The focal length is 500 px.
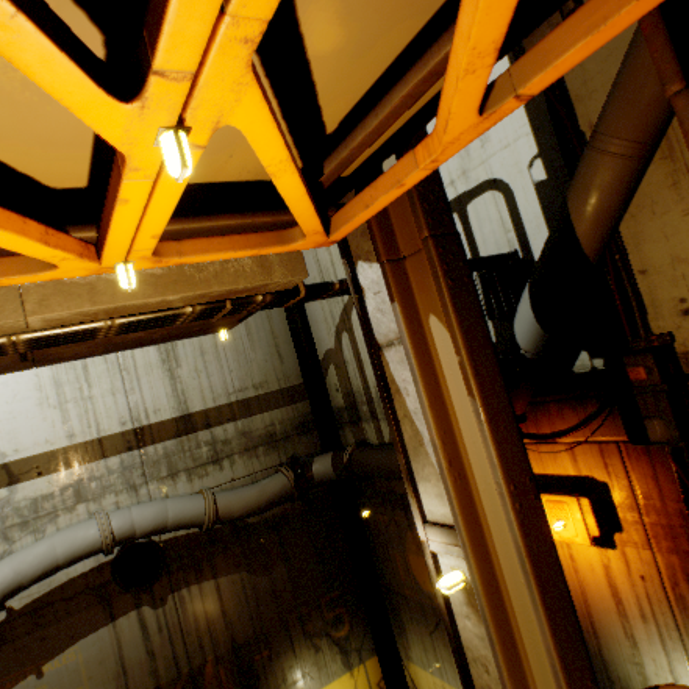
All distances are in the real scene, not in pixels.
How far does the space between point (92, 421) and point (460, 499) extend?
689 cm

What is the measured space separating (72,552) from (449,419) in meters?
5.91

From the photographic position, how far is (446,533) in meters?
3.63

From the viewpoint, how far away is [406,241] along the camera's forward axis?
10.9 ft

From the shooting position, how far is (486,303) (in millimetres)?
6032

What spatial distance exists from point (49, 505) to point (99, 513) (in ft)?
4.16

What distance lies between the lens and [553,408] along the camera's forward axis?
5.83 m

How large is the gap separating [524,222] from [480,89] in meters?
4.33

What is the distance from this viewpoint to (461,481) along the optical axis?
3.26 m

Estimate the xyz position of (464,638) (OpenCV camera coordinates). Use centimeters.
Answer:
(86, 214, 377)

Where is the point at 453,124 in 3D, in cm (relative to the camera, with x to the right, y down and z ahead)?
(39, -79, 182)

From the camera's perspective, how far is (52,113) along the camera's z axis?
162 centimetres

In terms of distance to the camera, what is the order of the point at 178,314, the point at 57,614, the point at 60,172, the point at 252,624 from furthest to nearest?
1. the point at 252,624
2. the point at 57,614
3. the point at 178,314
4. the point at 60,172

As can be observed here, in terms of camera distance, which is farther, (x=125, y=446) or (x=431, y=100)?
(x=125, y=446)

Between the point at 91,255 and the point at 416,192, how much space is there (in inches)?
71.5

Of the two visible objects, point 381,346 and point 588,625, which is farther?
point 588,625

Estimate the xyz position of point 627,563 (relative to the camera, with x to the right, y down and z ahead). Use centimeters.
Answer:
(291, 227, 550)

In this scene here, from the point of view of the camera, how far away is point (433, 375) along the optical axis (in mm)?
3308

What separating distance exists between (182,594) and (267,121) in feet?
28.7

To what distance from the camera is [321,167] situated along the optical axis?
233cm

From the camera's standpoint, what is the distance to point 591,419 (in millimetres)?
5444

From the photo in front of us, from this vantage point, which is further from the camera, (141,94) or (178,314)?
(178,314)

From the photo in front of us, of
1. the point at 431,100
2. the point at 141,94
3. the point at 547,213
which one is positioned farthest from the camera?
the point at 547,213
